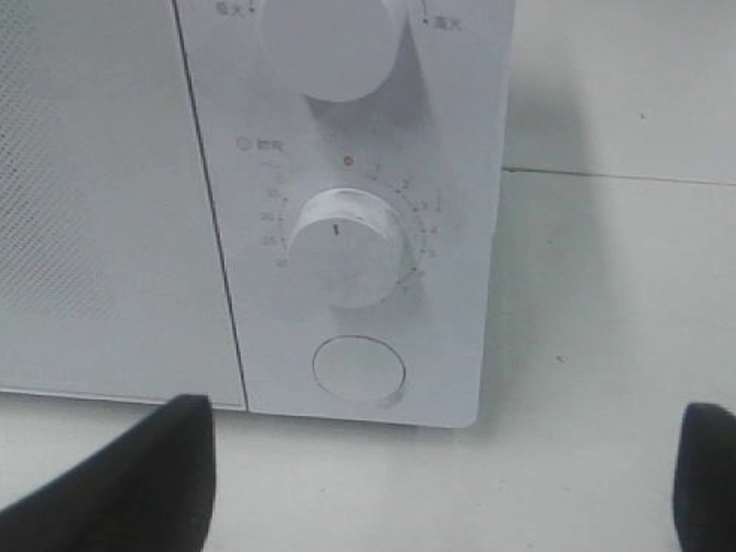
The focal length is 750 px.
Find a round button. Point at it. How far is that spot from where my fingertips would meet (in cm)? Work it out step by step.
Where the fingertips would meet: pixel (453, 451), depth ≈ 12.0 cm
Round button: pixel (359, 368), depth ≈ 28.3 cm
Forward = object depth - fingertip depth = 28.3 - 12.0 = 16.3 cm
Right of the fingertips ≈ -3.5 cm
Down from the fingertips ≈ 1.1 cm
Total distance = sqrt(forward^2 + right^2 + down^2) = sqrt(16.3^2 + (-3.5)^2 + 1.1^2) = 16.7 cm
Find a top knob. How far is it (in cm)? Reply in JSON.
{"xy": [329, 14], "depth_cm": 19.3}
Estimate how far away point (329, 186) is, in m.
0.239
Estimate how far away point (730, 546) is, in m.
0.103
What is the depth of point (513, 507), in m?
0.289
